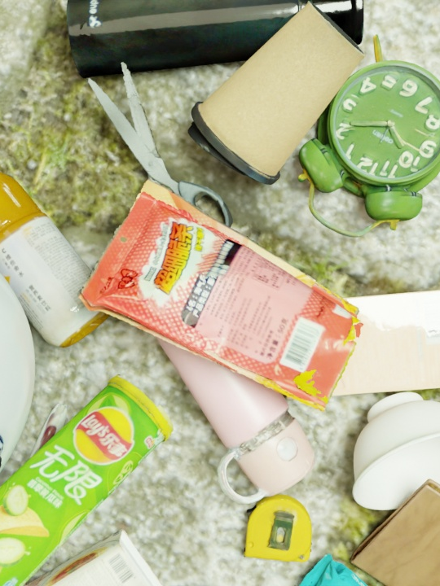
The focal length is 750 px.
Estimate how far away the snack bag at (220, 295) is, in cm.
58.6
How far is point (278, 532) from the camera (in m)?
0.635
